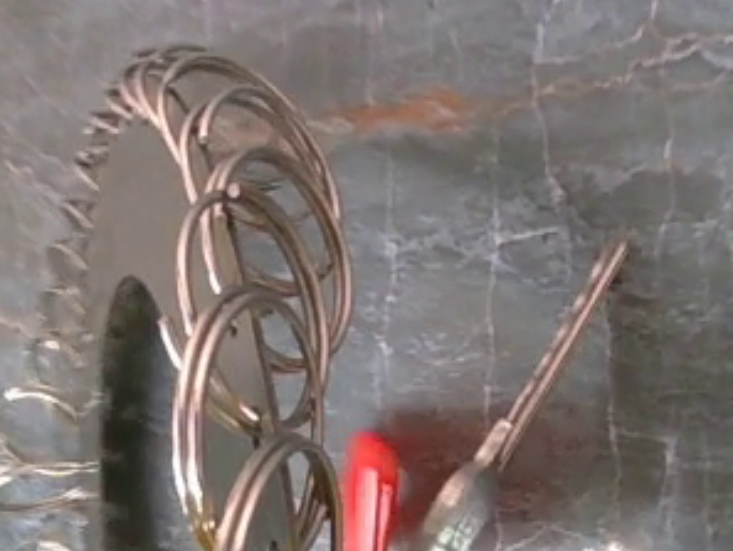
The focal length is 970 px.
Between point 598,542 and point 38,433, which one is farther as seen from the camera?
point 38,433

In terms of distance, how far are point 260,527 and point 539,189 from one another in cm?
6.8

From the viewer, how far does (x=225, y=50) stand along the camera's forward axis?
17.1cm

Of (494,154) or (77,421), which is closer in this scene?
(494,154)

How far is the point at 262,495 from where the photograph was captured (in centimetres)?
7.8

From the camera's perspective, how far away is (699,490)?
0.116 metres

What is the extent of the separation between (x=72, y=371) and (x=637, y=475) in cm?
12.9

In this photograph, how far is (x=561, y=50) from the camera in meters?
0.128

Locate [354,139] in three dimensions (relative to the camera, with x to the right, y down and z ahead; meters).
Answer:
(-0.002, -0.021, 0.152)

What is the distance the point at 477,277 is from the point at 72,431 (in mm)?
110

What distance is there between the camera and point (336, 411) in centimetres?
15.4

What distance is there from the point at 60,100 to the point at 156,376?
6.7cm

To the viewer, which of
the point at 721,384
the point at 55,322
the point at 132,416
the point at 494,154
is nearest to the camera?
the point at 721,384

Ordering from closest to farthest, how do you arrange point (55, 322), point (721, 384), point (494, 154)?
point (721, 384) < point (494, 154) < point (55, 322)

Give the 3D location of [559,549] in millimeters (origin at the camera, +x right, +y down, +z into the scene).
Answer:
(26, 37, 128)

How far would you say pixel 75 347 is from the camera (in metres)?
0.204

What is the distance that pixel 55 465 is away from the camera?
0.210m

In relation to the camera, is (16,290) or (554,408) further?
(16,290)

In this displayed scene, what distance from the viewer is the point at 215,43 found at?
17.3cm

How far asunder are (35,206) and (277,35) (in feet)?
0.269

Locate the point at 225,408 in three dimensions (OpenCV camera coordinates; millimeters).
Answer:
(-13, 12, 85)

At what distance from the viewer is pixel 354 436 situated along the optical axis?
151mm
